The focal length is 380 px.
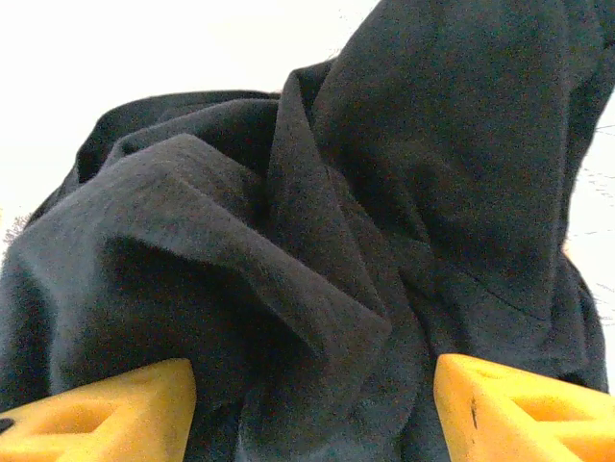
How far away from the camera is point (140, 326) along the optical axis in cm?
8.2

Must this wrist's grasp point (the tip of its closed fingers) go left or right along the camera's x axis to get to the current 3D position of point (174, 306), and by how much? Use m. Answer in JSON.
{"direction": "left", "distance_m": 0.032}

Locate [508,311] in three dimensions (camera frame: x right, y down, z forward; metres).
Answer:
(0.080, 0.032, 0.150)

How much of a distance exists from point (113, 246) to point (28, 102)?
333 millimetres

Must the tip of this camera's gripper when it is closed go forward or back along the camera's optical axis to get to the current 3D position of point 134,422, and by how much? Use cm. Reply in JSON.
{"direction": "back", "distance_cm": 2.9}

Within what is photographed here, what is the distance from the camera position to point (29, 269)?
80mm

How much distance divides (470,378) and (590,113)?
16.7cm

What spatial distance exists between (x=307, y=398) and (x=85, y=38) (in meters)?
0.342

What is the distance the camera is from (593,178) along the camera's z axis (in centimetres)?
17.6

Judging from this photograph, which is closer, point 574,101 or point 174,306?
point 174,306

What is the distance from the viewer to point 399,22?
0.177 meters

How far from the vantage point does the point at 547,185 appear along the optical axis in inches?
6.25

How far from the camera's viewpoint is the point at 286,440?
91 mm

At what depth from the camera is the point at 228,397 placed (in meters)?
0.092

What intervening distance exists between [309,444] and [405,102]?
152 millimetres

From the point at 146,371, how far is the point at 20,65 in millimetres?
369

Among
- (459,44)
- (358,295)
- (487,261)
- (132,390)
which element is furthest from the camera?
(459,44)

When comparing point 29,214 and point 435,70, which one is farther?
point 29,214

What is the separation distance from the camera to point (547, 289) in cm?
14.6

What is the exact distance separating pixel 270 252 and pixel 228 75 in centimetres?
20.7

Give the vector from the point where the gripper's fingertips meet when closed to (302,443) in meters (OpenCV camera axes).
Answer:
(-0.003, 0.016, -0.003)

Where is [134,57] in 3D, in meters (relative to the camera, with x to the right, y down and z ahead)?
(-0.134, -0.131, 0.281)

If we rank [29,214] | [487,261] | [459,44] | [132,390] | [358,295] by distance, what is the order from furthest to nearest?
[29,214] > [459,44] > [487,261] > [358,295] > [132,390]

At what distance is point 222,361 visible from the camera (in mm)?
90

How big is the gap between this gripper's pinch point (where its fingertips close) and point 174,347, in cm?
3.4

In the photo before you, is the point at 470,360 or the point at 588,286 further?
the point at 588,286

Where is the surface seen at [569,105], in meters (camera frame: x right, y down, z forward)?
(0.125, -0.060, 0.178)
